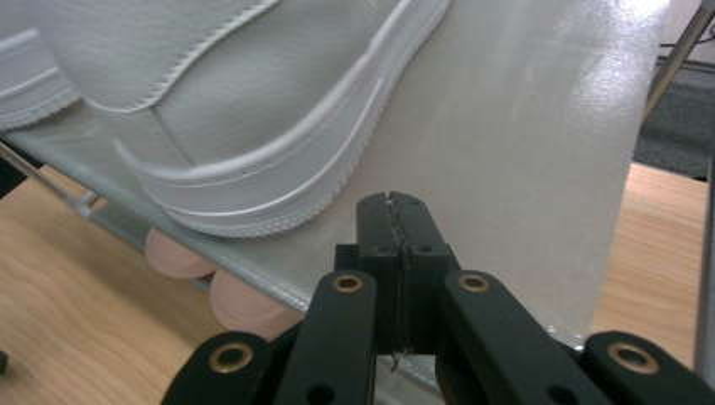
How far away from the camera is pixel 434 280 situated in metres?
0.078

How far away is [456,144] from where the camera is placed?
15.8 cm

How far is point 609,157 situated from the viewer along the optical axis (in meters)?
0.142

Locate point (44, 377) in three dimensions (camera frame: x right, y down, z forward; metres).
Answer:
(-0.264, 0.148, 0.309)

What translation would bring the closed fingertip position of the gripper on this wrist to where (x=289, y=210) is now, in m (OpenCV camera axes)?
(-0.034, -0.004, 0.023)

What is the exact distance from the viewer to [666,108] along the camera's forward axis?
1.207 metres

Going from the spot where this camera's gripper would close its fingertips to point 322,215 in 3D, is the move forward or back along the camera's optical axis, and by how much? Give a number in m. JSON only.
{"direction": "forward", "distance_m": 0.029}

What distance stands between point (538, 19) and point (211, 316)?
32.3 centimetres

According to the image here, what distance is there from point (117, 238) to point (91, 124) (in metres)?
0.237

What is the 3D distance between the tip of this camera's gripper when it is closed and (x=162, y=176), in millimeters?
76

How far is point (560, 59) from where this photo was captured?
0.176 metres

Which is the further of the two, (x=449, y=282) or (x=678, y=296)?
(x=678, y=296)

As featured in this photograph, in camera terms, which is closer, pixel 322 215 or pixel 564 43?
pixel 322 215

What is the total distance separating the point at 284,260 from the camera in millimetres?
125

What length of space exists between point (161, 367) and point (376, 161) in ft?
0.880

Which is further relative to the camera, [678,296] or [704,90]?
[704,90]

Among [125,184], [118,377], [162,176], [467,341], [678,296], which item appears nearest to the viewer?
[467,341]

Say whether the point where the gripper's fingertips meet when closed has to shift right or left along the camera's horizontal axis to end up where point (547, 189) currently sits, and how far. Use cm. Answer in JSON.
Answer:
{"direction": "right", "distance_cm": 5.8}

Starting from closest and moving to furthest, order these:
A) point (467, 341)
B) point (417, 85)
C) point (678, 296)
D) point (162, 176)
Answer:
point (467, 341), point (162, 176), point (417, 85), point (678, 296)

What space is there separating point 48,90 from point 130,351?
8.93 inches

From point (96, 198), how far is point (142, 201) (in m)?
0.335

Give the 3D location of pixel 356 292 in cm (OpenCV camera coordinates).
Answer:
(0.0, 1.7, 6.8)

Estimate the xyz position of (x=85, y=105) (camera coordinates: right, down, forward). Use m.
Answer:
(-0.147, -0.052, 0.196)

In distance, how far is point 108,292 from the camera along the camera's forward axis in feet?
1.137

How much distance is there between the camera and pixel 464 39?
0.630 feet

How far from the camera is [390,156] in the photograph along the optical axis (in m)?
0.161

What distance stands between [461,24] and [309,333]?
0.637 ft
